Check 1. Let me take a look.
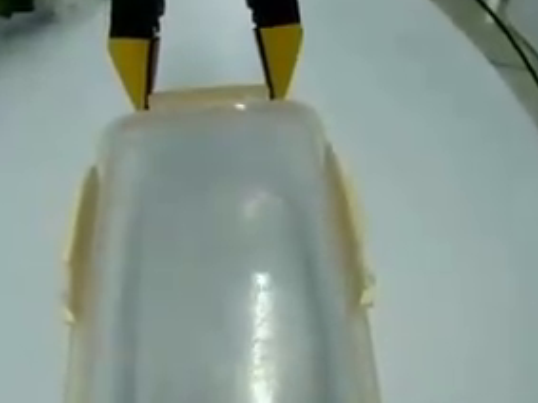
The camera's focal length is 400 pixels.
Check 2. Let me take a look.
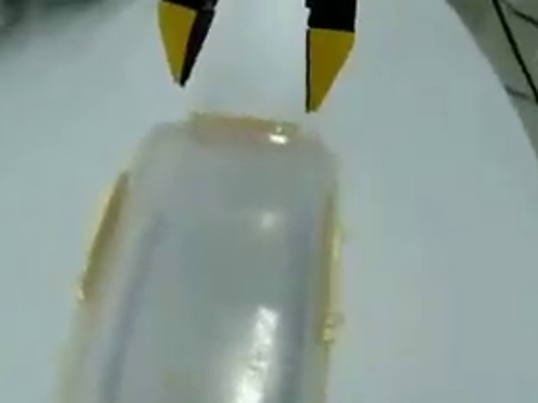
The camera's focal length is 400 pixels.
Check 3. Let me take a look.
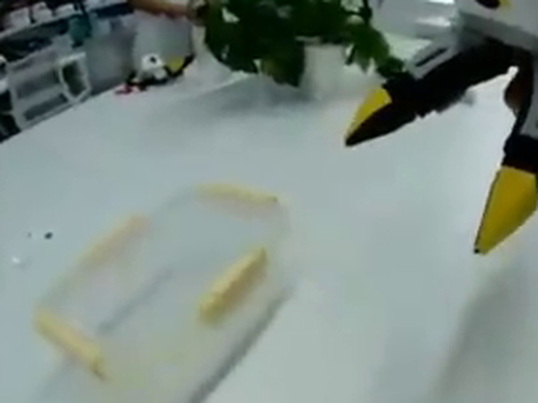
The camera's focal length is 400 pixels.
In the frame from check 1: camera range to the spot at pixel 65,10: 449 mm
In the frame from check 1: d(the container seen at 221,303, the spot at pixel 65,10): 465 mm
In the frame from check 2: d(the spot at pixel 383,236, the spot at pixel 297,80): 177 mm
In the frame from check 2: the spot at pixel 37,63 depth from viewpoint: 387 mm
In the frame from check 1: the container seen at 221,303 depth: 207 mm
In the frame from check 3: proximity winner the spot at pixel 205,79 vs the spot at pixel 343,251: the spot at pixel 343,251
